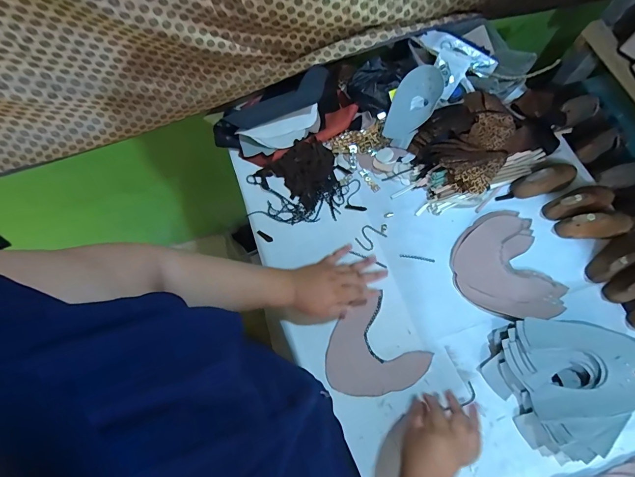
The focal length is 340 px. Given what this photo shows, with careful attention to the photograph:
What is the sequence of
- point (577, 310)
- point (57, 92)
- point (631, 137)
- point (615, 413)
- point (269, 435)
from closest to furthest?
1. point (269, 435)
2. point (615, 413)
3. point (577, 310)
4. point (57, 92)
5. point (631, 137)

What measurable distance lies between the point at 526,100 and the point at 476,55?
0.489 feet

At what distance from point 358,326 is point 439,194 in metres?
0.321

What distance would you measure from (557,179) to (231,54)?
0.712m

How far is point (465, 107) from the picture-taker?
2.227 feet

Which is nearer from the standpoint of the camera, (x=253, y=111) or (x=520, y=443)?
(x=520, y=443)

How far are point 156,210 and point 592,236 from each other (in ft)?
4.088

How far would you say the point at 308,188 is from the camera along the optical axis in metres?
0.700

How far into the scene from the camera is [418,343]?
1.953ft

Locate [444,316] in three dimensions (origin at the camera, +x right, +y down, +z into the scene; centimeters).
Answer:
(23.1, 14.2, 61.8)

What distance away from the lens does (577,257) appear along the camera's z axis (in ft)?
2.117

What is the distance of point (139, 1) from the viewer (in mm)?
578

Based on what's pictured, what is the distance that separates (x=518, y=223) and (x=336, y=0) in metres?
0.558

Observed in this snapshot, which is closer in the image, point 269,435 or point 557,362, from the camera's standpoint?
point 269,435

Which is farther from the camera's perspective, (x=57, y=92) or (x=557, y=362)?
(x=57, y=92)

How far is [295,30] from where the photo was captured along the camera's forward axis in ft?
2.441

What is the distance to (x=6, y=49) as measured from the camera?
61.5 centimetres

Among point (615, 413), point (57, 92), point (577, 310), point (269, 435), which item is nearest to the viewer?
point (269, 435)

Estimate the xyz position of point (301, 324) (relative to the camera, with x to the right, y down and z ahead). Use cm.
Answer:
(-2.9, 15.5, 61.2)

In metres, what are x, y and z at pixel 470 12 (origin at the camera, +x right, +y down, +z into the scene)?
(0.348, -0.512, 0.772)

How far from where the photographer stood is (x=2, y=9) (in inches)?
22.00

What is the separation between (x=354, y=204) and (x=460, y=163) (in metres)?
0.214

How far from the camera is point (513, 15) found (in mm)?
864
